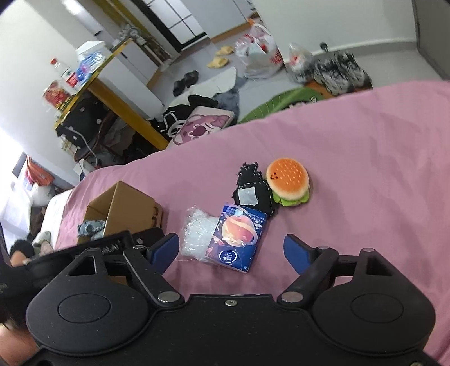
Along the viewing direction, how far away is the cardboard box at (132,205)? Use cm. 29.4 cm
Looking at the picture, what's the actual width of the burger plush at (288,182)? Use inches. 1.8 in
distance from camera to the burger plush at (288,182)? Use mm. 226 mm
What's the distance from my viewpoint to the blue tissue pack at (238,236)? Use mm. 229 mm
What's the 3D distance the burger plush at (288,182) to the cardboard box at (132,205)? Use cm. 22.7 cm
